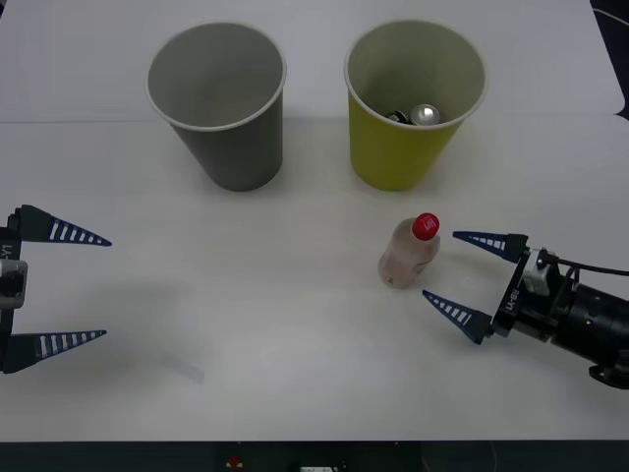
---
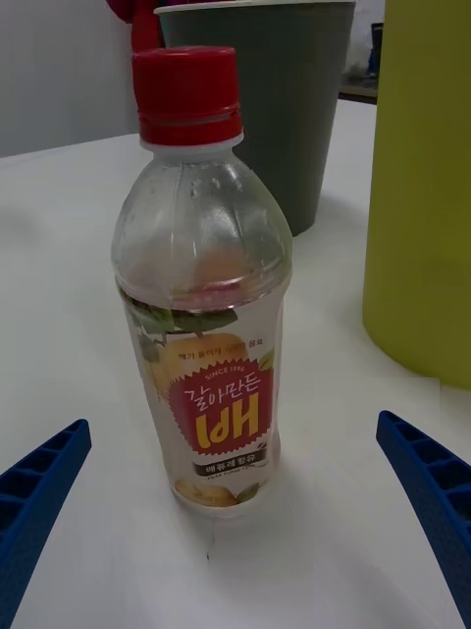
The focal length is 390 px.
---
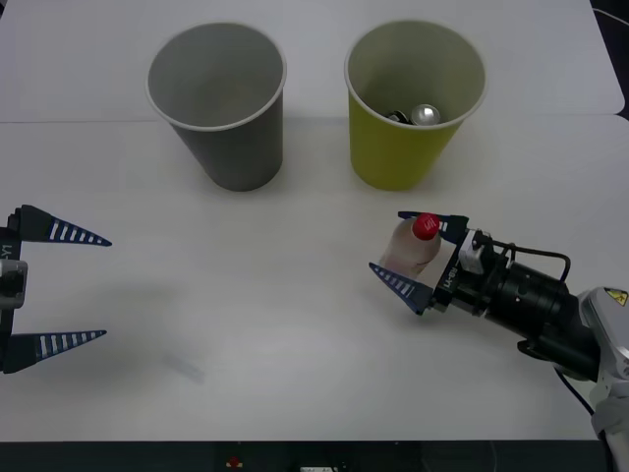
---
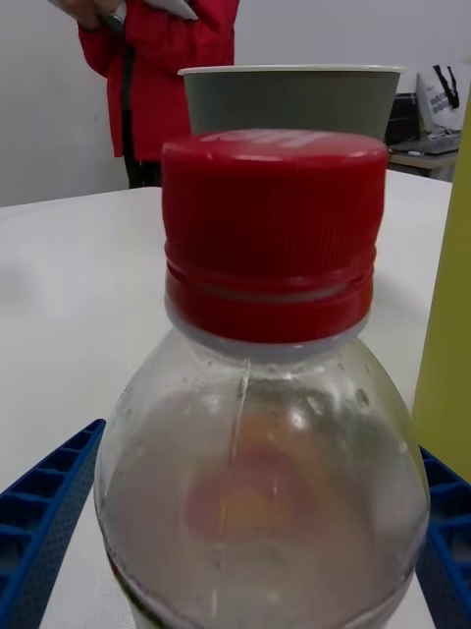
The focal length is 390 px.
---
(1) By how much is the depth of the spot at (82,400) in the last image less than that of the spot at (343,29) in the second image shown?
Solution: 5.6 centimeters
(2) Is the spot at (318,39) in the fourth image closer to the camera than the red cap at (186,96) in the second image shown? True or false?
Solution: false
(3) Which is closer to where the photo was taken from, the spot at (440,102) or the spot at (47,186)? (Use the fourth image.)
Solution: the spot at (47,186)
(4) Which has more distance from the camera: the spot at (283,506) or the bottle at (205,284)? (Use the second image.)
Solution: the spot at (283,506)
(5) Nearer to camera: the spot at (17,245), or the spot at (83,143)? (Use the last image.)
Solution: the spot at (17,245)
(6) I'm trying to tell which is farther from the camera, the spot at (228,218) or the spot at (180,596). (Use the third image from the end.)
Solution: the spot at (180,596)
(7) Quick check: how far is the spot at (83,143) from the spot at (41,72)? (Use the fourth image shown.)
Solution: 26.5 centimeters
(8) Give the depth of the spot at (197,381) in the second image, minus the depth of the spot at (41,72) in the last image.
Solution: -124.0 centimeters
